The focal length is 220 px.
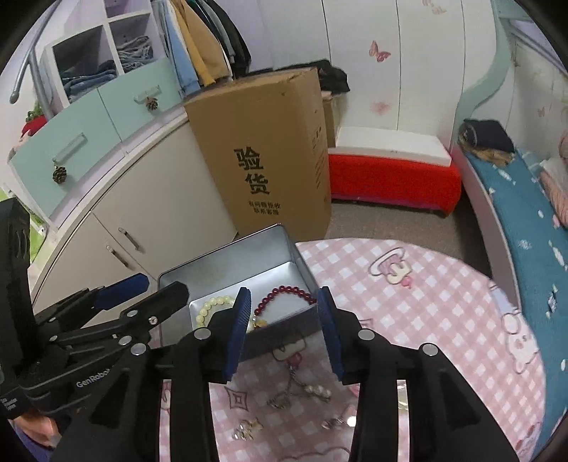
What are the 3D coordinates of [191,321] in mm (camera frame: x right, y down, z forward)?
(-110, 97, 227)

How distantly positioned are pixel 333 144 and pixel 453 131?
82.0 centimetres

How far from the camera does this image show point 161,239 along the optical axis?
715mm

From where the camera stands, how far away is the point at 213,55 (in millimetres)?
678

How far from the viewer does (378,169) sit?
1.010 meters

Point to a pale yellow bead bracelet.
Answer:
(209, 306)

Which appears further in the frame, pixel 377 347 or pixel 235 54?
pixel 235 54

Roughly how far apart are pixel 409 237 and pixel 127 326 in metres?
1.236

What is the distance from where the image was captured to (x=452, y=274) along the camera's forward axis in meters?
0.205

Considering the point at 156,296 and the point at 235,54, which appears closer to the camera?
the point at 156,296

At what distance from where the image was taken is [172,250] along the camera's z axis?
775 millimetres

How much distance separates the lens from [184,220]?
2.689 feet

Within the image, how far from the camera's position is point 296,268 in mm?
256

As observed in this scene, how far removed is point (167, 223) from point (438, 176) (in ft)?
4.165

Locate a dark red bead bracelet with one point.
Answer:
(288, 293)

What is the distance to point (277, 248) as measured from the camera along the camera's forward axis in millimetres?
237

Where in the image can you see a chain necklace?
(295,387)

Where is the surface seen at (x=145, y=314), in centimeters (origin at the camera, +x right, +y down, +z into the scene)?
(-8.0, 4.3, 10.2)

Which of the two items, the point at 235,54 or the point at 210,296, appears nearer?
the point at 210,296

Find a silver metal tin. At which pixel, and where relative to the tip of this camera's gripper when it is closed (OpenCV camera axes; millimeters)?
(234, 263), offset (-55, -10, 101)

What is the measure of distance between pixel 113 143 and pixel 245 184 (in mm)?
565
